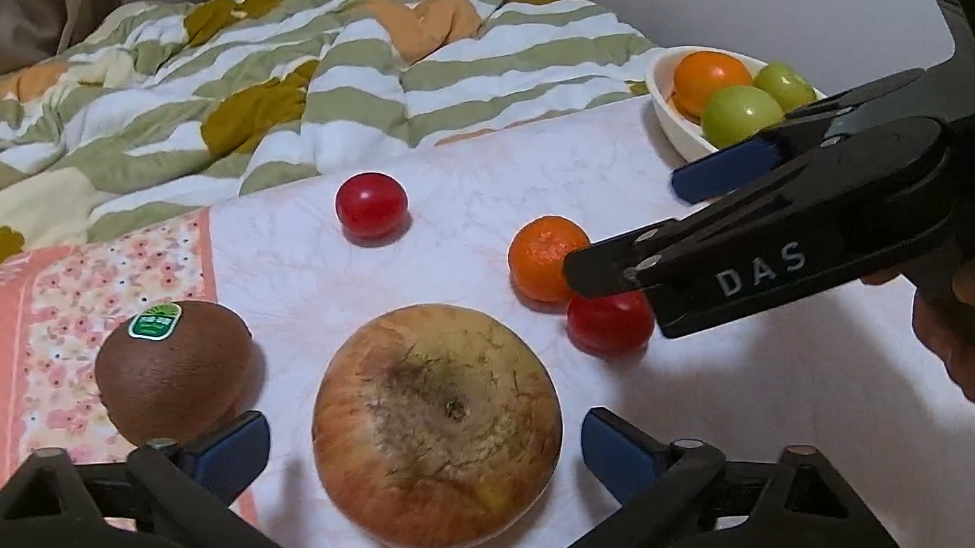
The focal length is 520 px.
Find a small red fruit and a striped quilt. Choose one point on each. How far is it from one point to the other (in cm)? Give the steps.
Small red fruit: at (372, 203), depth ~ 23.2 cm
Striped quilt: at (182, 106), depth ~ 64.3 cm
Difference in the image plane ~ 39.4 cm
Depth difference = 64.3 - 23.2 = 41.1 cm
Total distance = sqrt(difference in the image plane**2 + depth difference**2) = sqrt(39.4**2 + 41.1**2) = 56.9 cm
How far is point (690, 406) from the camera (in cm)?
18.6
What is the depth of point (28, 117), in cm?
64.0
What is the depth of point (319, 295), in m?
0.22
